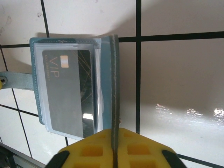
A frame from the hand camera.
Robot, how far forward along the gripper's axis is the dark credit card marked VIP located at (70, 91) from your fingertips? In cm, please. around 4.6 centimeters
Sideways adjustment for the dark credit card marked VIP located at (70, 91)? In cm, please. 4.2 centimeters to the left
